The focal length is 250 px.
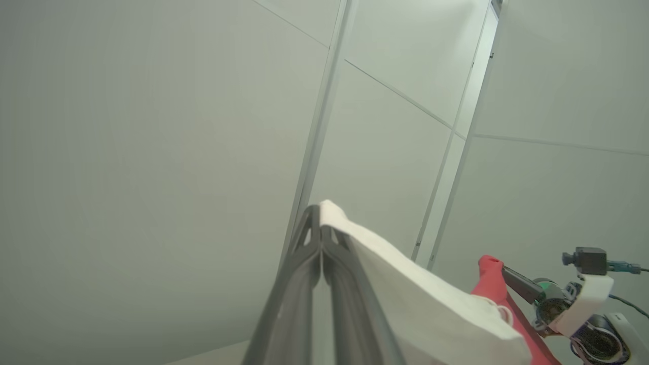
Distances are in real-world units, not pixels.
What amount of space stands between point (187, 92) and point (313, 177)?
35.2 centimetres

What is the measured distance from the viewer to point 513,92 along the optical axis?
0.852 m

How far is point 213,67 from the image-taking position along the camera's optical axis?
476 mm

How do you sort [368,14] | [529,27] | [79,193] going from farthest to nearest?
[529,27], [368,14], [79,193]

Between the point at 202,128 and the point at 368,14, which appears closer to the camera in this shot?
the point at 202,128

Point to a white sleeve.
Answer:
(405, 289)

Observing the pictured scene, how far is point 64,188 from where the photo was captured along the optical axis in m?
0.394

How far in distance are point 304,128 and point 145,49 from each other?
34.7 centimetres

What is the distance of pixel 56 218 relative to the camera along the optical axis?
15.59 inches

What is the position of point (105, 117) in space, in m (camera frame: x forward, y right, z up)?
(0.404, -0.366, 0.129)

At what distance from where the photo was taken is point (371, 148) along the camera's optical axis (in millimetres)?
782

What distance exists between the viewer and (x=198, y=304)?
57.8 centimetres

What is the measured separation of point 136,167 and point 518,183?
1.065 meters

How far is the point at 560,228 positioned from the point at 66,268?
1.218m

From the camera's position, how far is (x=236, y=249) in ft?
1.982

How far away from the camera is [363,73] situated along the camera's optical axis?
2.274 feet

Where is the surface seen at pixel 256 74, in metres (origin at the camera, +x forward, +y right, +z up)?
(0.527, -0.142, 0.256)

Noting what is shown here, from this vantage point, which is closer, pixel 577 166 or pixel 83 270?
pixel 83 270
